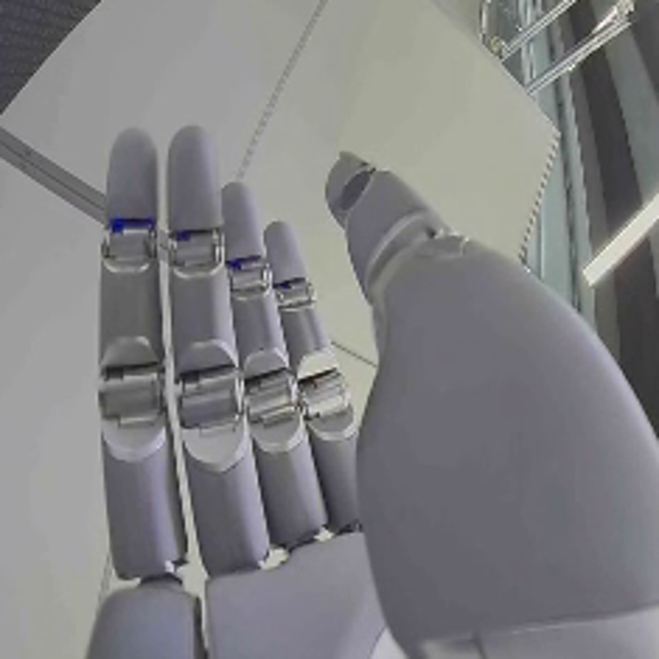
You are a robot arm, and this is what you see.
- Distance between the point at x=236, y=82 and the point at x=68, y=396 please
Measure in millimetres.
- Just about 772 millimeters.
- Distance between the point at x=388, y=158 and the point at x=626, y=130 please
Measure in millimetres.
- Just about 1900 millimeters.
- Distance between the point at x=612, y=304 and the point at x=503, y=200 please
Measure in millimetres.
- Just about 1318 millimeters.
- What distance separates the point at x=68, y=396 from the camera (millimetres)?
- Roughly 855 millimeters.
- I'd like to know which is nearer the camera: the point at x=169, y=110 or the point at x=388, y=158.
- It looks like the point at x=169, y=110 is nearer.
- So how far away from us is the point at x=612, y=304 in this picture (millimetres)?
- Estimated at 1788 millimeters.
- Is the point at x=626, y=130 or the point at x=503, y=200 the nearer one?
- The point at x=503, y=200, it seems.
